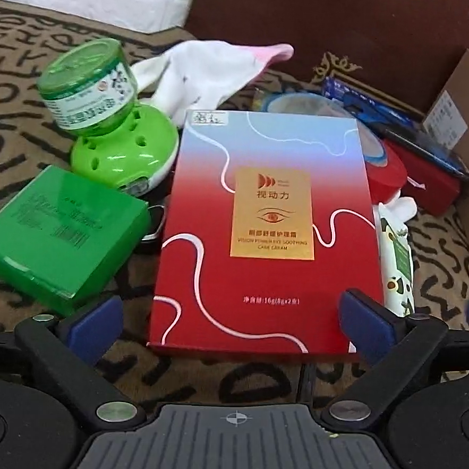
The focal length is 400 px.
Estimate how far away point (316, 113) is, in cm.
29.1
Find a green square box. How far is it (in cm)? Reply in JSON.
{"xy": [60, 233], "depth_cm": 15.9}
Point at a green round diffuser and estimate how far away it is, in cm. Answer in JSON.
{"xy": [126, 154], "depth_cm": 19.3}
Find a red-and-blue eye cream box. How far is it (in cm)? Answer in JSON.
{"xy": [270, 223], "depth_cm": 18.5}
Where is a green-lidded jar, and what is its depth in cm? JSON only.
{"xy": [87, 85], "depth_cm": 16.2}
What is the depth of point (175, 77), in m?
0.26
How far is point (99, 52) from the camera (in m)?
0.17
